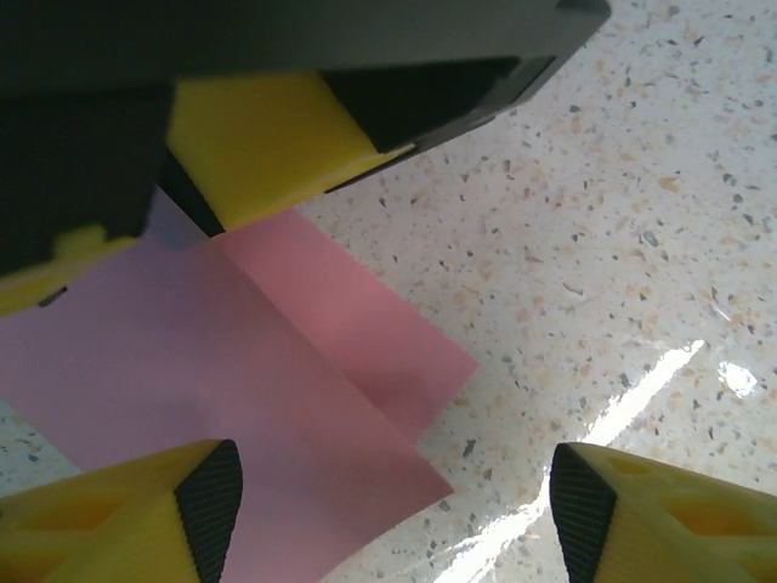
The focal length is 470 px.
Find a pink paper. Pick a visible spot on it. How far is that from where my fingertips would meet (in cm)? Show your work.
Where the fingertips would meet: at (394, 464), depth ≈ 9.3 cm
Pink paper: at (403, 363), depth ≈ 13.7 cm
Ahead = object depth − fingertip depth = 13.7 − 9.3 = 4.4 cm
Right of the fingertips ≈ 0.3 cm
Down from the fingertips ≈ -1.3 cm
Distance = √(ahead² + right² + down²) = √(4.4² + 0.3² + (-1.3)²) = 4.6 cm
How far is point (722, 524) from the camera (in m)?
0.066
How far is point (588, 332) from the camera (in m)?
0.135
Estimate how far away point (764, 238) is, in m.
0.135
